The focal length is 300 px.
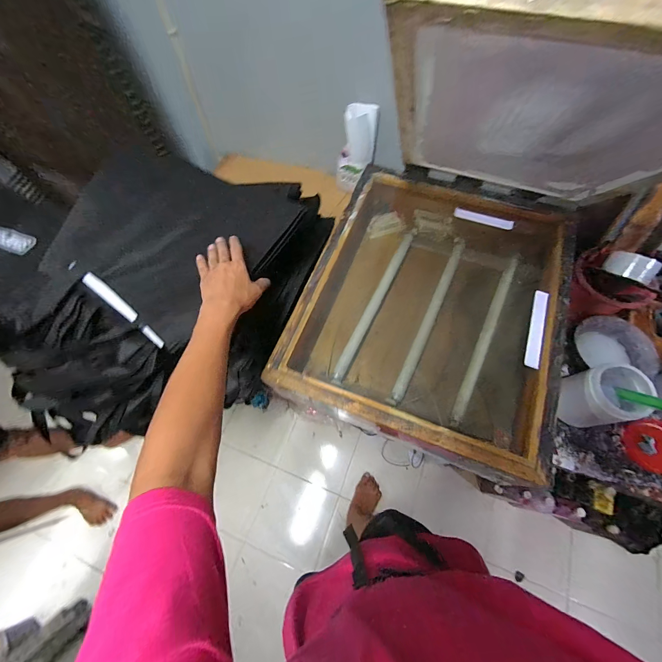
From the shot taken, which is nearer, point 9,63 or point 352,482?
point 9,63

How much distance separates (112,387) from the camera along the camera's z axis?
494 mm

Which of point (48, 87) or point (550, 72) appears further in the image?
point (48, 87)

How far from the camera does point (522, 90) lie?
1.105 ft

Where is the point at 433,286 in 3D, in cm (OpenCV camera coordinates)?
(25.2, -11.0, 73.2)

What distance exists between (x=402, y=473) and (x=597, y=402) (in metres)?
0.924

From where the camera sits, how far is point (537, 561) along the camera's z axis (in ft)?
3.610

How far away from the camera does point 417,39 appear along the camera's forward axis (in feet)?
0.960

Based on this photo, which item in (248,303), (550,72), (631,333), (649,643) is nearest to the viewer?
(550,72)

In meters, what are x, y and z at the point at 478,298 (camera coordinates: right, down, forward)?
(0.377, -0.083, 0.763)

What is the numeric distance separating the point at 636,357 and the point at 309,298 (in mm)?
706

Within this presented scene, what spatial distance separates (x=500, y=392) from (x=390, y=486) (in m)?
0.850

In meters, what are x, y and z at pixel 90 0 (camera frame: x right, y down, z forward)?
(-0.570, -0.784, 0.709)

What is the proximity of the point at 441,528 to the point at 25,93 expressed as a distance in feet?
6.065

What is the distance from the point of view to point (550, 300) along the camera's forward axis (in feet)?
1.926

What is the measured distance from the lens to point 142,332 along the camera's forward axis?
20.72 inches

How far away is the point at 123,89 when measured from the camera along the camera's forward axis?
0.836 meters

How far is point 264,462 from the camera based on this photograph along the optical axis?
51.53 inches

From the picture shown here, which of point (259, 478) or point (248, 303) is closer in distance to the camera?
point (248, 303)

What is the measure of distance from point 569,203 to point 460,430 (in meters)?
0.536

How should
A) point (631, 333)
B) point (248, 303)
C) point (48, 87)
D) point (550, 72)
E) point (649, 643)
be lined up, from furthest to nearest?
point (649, 643) → point (48, 87) → point (631, 333) → point (248, 303) → point (550, 72)

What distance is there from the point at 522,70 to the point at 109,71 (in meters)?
1.017

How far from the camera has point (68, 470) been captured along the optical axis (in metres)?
1.214
